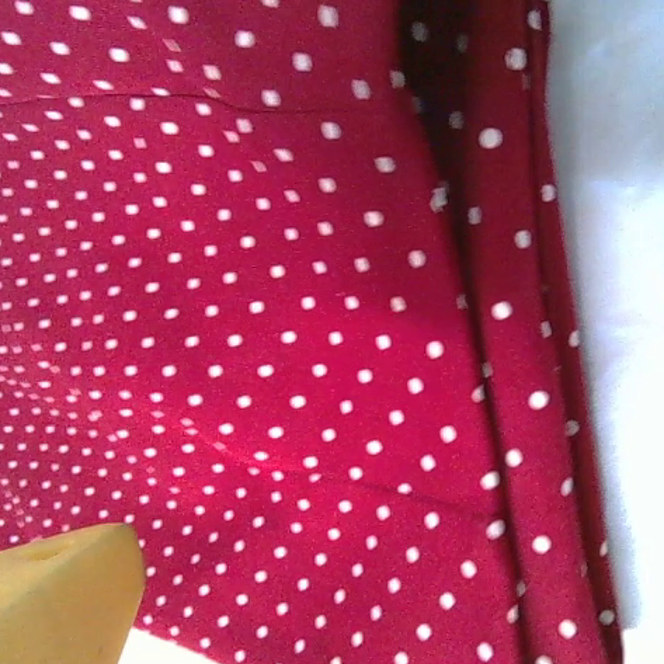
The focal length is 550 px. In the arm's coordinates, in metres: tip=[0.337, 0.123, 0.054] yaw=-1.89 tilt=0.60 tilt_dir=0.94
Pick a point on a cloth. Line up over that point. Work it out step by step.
Cloth: pixel (268, 326)
Going straight down, the gripper lands at: (493, 468)
Error right in the image ≈ -0.064 m
Error up in the image ≈ 0.024 m
Image right, in the arm's axes = (cos(yaw), sin(yaw)) = (cos(-1.89), sin(-1.89)) = (-0.314, -0.949)
Image up, in the arm's axes = (-sin(yaw), cos(yaw)) = (0.949, -0.314)
Move = error right × image right + error up × image up = -0.064 × (-0.314, -0.949) + 0.024 × (0.949, -0.314) = (0.043, 0.053) m
Target = tip + move = (0.337, 0.123) + (0.043, 0.053) = (0.380, 0.176) m
Distance to move = √(0.043² + 0.053²) = 0.068 m
Lined up before moving (within 0.02 m)? 0.068 ≥ 0.02, so no
